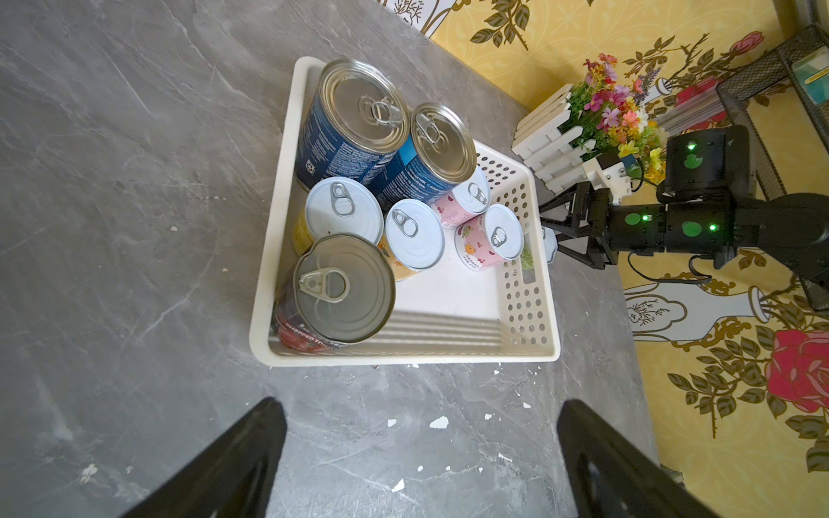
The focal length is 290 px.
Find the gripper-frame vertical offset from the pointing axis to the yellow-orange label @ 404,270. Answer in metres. Down: 0.07 m
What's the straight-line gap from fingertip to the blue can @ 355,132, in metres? 0.21 m
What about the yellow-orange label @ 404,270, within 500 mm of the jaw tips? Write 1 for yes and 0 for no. 1
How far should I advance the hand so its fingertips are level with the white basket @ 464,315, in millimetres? 255 mm
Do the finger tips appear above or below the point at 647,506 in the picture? Above
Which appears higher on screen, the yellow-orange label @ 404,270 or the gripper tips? The yellow-orange label @ 404,270
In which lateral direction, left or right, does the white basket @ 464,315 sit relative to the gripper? Right
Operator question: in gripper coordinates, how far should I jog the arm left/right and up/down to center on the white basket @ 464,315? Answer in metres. Right: 0.07 m; down: 0.17 m
